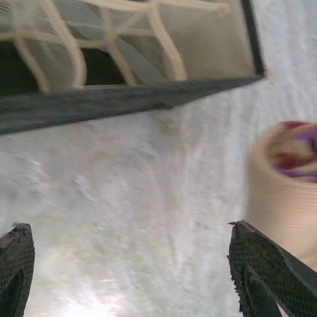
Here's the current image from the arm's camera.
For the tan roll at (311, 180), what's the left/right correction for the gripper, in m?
0.071 m right
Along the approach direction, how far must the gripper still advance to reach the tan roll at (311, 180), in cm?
2.6 cm
